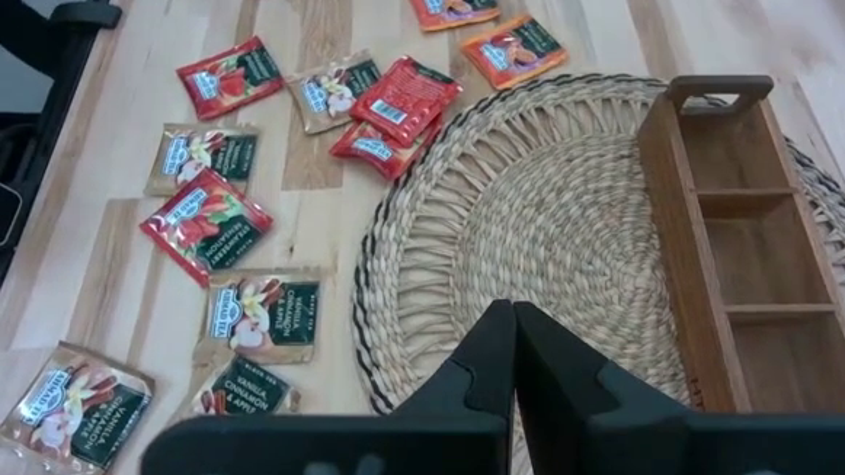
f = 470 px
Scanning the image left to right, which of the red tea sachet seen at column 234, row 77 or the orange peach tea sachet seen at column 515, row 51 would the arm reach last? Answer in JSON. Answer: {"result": "the orange peach tea sachet"}
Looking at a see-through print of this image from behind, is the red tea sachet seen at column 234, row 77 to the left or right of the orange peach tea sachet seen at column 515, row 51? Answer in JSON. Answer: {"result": "right"}
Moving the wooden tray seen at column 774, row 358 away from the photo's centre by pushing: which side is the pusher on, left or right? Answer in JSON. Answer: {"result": "left"}
